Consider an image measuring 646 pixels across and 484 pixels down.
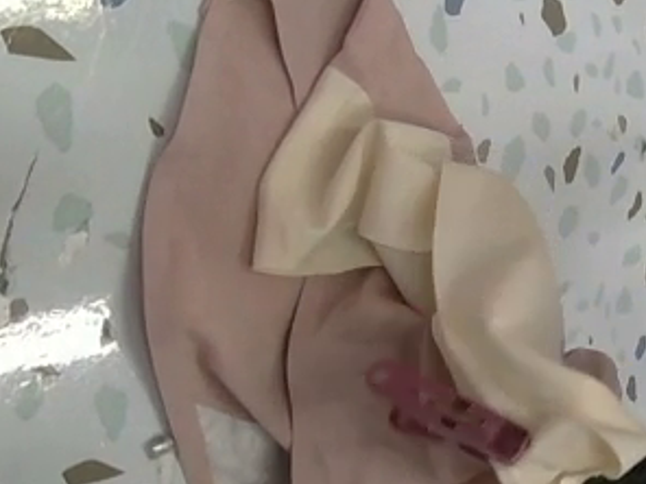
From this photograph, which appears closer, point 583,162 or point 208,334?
point 208,334

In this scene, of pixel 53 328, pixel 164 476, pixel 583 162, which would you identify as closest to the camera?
pixel 53 328

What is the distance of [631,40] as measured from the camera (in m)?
0.44

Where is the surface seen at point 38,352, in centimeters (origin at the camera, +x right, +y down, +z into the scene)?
(-7.7, 3.1, 24.5)

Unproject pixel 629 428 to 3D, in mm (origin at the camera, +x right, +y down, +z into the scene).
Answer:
(88, 53, 232)

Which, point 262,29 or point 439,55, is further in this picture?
point 439,55

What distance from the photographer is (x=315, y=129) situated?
30.2 cm

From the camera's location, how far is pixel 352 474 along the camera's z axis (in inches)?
12.14

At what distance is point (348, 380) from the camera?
1.008 feet

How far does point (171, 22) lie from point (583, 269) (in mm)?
257

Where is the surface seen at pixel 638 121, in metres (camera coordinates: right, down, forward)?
(0.173, -0.067, 0.458)

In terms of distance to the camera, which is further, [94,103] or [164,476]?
[164,476]

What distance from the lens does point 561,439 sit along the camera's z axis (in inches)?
9.14

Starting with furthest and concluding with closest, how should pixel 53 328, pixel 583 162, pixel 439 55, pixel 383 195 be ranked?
pixel 583 162 → pixel 439 55 → pixel 383 195 → pixel 53 328

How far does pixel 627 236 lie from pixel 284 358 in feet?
0.82

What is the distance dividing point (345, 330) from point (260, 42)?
0.326 ft

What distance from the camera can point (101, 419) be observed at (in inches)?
10.17

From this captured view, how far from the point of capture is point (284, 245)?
29.4 centimetres

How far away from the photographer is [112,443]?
261 millimetres

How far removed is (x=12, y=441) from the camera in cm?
24.2

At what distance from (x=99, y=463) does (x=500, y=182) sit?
159 mm

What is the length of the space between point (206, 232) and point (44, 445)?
0.258 ft

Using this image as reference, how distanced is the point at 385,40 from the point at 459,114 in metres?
0.05
